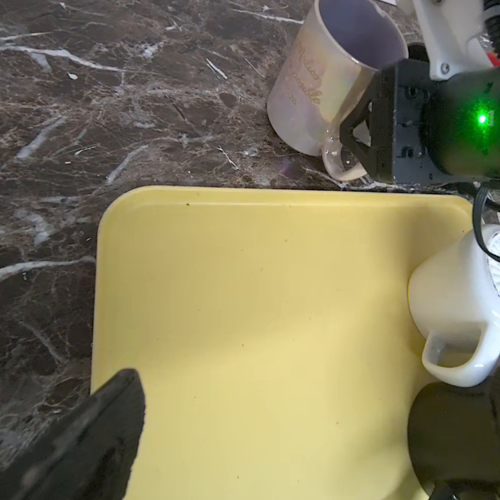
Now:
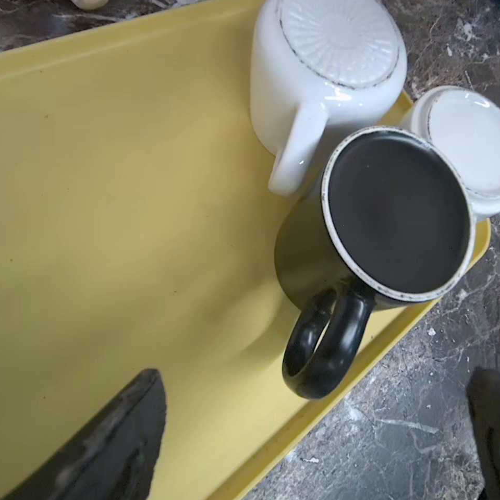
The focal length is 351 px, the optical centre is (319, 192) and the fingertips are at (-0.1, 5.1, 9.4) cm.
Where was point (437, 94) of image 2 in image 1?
out of view
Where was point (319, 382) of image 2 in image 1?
out of view
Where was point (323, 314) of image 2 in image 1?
[454, 498]
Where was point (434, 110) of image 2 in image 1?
out of view
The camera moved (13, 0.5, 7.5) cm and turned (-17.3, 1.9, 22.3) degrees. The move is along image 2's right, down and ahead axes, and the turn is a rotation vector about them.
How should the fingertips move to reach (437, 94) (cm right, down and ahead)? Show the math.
In image 1: out of view, so can't triangulate
Estimated depth ~ 21.5 cm
Right of the camera ~ 7.2 cm
Down from the camera ~ -5.7 cm
Offset = (right, down, depth) - fingertips = (7.2, -5.7, 21.5) - (-0.1, 5.1, 9.4) = (7.3, -10.8, 12.1) cm
Is that point where the fingertips would close? no
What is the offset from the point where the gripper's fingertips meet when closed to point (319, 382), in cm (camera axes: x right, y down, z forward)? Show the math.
In image 1: out of view, so can't triangulate
Estimated depth ~ 14.9 cm
Right of the camera ~ 0.0 cm
Down from the camera ~ 7.5 cm
Offset = (right, down, depth) - fingertips = (0.0, 7.5, 14.9) - (-0.1, 5.1, 9.4) = (0.1, 2.4, 5.5) cm
Is that point where the fingertips would close? no
